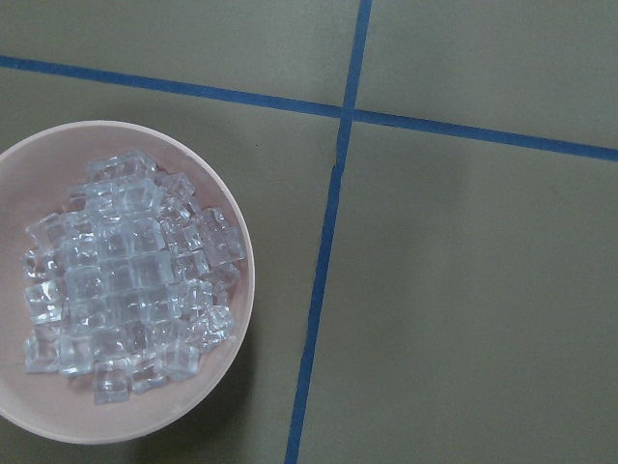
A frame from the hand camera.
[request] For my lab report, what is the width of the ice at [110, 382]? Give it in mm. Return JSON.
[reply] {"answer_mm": 25}
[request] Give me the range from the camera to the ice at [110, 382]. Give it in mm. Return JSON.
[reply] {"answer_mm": 319}
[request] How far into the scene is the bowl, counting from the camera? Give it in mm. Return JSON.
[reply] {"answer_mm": 299}
